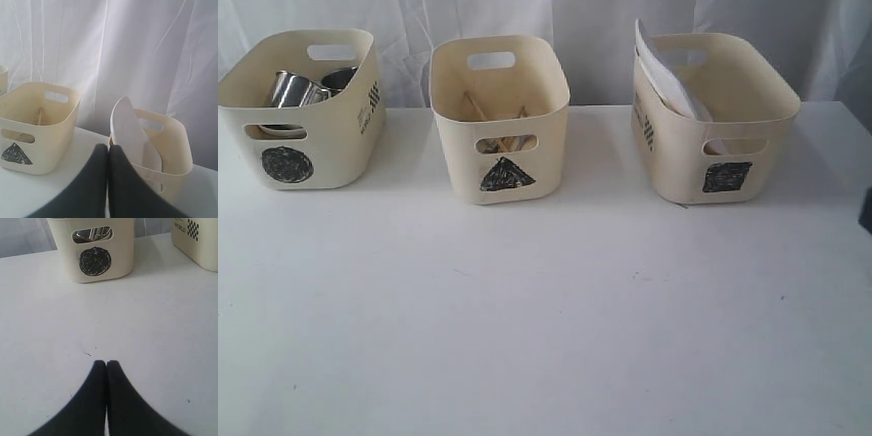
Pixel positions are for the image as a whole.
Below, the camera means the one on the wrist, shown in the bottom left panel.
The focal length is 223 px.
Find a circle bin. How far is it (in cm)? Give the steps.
Location: (113, 245)
Endpoints: (58, 250), (133, 250)
Size in the image = 133 - 58 = 75 px
True size ≈ 15.7 cm
Distance from the camera = focal length * true size / size in the image = 223 * 15.7 / 75 = 46.7 cm
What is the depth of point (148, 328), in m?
0.360
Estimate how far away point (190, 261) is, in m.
0.525
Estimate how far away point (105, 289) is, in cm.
47.9
